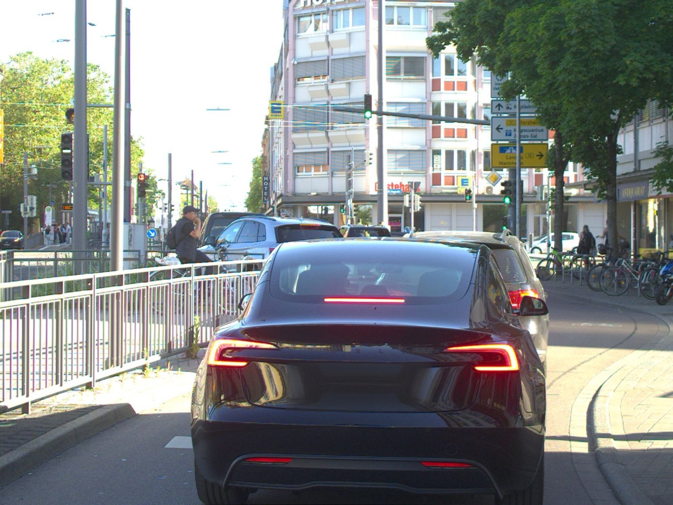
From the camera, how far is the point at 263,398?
22.8 ft

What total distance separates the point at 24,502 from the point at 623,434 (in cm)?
474

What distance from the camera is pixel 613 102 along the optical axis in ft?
109

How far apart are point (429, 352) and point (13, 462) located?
2.98 metres

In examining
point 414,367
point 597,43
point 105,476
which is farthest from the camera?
point 597,43

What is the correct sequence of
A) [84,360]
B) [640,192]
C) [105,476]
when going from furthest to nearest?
[640,192] > [84,360] > [105,476]

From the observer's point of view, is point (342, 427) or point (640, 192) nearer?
point (342, 427)

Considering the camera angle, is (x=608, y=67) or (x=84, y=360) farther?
(x=608, y=67)

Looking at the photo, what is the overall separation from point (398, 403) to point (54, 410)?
4.61 meters

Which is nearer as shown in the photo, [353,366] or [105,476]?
[353,366]

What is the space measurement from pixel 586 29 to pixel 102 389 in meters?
18.1

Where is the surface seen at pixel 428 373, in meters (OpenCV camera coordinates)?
(0.44, 0.58, 6.98)

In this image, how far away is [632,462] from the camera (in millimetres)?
9498

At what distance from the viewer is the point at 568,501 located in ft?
27.0

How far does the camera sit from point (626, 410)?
12040 mm

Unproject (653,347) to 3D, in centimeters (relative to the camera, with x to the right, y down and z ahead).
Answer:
(398, 119, 1818)

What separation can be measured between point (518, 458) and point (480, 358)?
51cm

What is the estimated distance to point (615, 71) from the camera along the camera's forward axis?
27947mm

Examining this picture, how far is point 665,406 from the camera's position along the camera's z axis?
40.3 feet

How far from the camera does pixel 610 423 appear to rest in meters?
11.1

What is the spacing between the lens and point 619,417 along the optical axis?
11582 mm

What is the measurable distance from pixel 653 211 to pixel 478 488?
148ft

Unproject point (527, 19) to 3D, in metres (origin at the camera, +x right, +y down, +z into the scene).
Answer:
(4.50, -5.45, 34.09)
